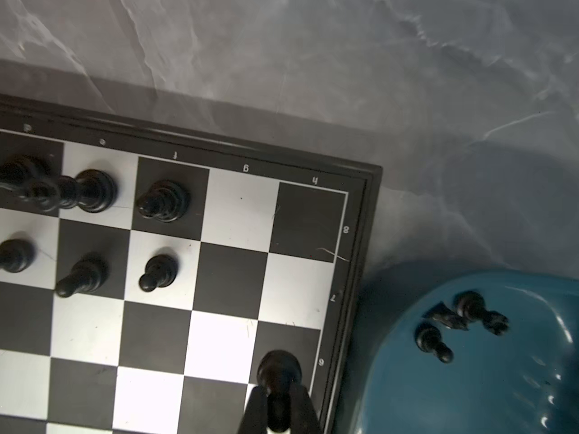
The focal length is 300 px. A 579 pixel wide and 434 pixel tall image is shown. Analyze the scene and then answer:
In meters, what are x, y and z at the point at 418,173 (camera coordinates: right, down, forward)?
(0.075, -0.023, 0.182)

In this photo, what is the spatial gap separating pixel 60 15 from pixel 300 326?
20.0cm

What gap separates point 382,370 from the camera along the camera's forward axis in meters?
0.12

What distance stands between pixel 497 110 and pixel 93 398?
273mm

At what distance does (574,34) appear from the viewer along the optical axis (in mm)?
180

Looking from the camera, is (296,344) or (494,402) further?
(494,402)

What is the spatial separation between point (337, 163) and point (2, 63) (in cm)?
18.4

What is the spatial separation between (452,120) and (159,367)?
8.27 inches

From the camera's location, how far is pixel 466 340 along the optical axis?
0.626 feet

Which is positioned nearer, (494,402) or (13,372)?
(13,372)

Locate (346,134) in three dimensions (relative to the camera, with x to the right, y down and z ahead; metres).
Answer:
(0.032, -0.044, 0.176)

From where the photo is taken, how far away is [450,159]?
0.18 m

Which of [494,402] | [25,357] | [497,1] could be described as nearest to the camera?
[25,357]

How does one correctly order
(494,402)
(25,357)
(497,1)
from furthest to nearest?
(494,402) → (497,1) → (25,357)

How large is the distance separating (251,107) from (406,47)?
0.09 meters

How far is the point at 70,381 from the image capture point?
0.16m

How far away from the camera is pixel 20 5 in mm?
156

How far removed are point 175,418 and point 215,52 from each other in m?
0.19

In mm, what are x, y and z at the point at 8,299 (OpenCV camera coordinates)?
(-146, 40, 151)

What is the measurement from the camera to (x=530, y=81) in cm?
18.1

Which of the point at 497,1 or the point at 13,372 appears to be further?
the point at 497,1

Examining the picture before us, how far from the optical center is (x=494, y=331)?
164 millimetres

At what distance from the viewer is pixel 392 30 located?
0.17m
